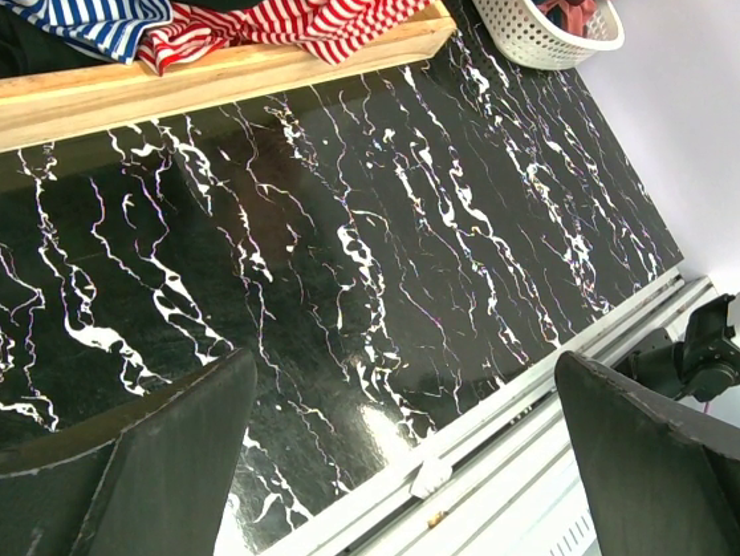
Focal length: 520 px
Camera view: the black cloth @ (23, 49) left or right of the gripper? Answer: left
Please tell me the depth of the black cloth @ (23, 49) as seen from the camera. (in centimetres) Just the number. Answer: 33.5
